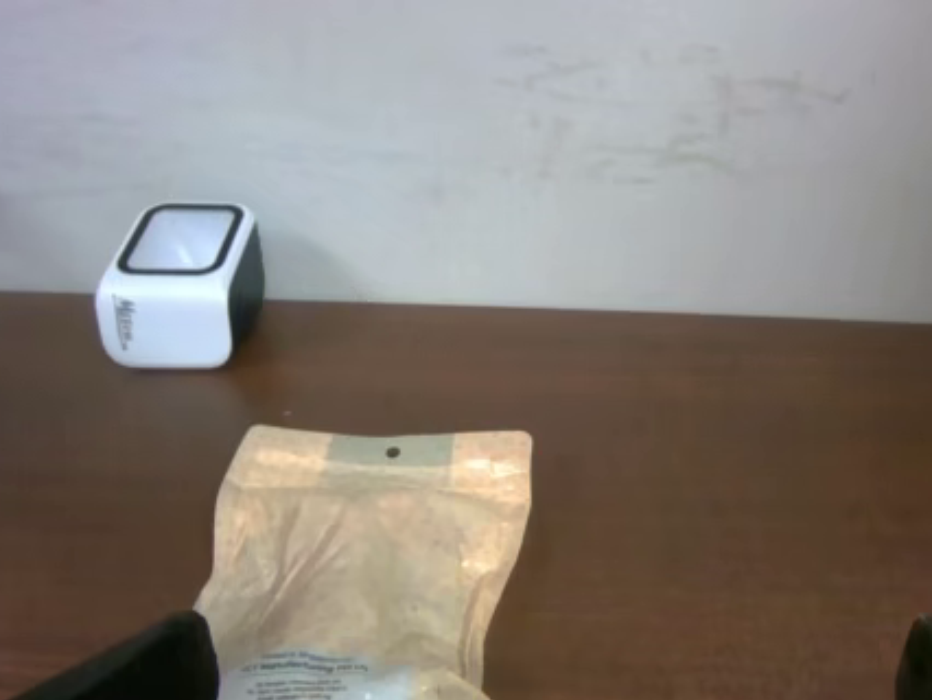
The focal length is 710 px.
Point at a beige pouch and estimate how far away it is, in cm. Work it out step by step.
Location: (368, 523)
Opposite edges: (197, 605), (490, 613)
Apparent size = √((490 − 197)² + (613 − 605)²) = 293 px
Real size ≈ 12.7 cm
Distance = focal length × real size / apparent size = 710 × 12.7 / 293 = 30.8 cm
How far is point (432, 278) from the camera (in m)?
0.63
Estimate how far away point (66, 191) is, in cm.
58.8
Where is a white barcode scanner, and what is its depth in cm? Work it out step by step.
Location: (178, 302)
Opposite edges: (99, 286), (263, 286)
Apparent size = 263 − 99 = 164 px
Real size ≈ 11.7 cm
Distance = focal length × real size / apparent size = 710 × 11.7 / 164 = 50.7 cm
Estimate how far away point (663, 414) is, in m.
0.48
